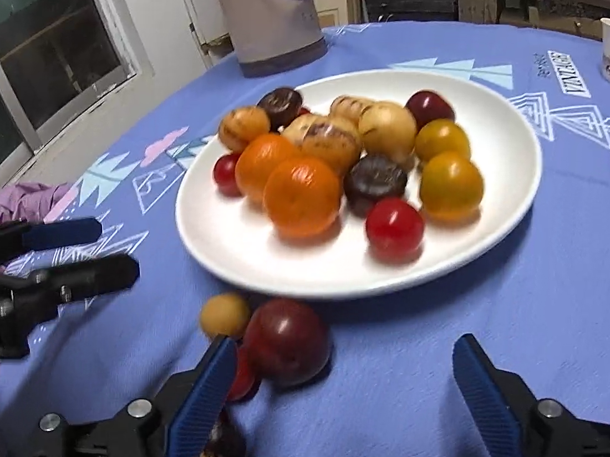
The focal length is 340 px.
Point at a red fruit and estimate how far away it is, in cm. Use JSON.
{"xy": [286, 338], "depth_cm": 13.7}
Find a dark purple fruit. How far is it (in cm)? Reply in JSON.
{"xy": [375, 178], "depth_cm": 20.2}
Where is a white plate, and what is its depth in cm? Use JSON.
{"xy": [224, 234], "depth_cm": 22.5}
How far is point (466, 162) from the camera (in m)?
0.17
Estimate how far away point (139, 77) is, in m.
1.14
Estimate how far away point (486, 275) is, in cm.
17.5
